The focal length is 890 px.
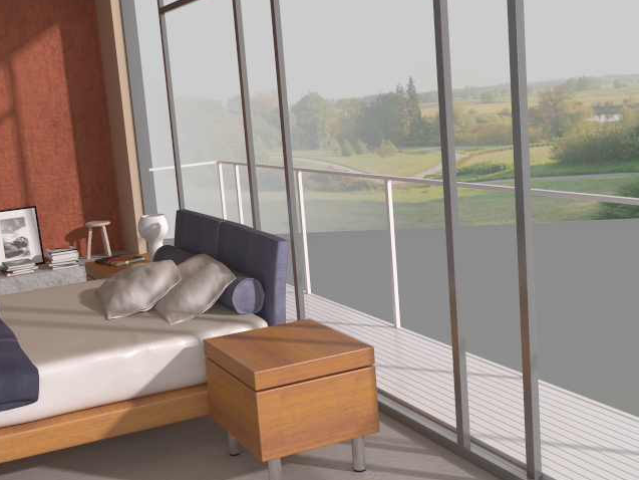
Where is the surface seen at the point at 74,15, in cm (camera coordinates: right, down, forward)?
(-232, -212, 830)

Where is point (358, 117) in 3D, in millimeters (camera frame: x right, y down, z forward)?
(1064, -3353, 24625)

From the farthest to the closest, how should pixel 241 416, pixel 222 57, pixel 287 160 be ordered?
pixel 222 57 → pixel 287 160 → pixel 241 416

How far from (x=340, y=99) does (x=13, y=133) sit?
1707 cm

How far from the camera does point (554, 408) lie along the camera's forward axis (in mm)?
4325

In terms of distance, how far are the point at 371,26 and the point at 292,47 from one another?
2262 mm

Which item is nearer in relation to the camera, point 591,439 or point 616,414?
point 591,439

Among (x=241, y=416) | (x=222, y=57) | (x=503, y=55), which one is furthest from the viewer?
(x=222, y=57)

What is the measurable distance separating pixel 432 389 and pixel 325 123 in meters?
20.5

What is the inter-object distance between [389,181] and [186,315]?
1.84 metres

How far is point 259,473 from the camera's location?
3.98m

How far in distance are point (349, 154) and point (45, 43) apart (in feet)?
55.8

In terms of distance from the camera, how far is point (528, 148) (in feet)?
11.2

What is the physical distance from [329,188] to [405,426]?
20.9 meters

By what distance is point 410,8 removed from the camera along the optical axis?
23.8 meters

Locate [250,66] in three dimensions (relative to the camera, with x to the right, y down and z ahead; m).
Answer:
(-1.96, -4.88, 25.03)

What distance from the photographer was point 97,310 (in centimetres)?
488

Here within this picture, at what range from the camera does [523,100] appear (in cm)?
338

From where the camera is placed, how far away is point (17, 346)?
4.23 meters

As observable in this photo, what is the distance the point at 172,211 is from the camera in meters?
26.3

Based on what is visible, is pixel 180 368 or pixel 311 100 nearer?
pixel 180 368

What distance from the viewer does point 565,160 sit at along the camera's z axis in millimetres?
23661
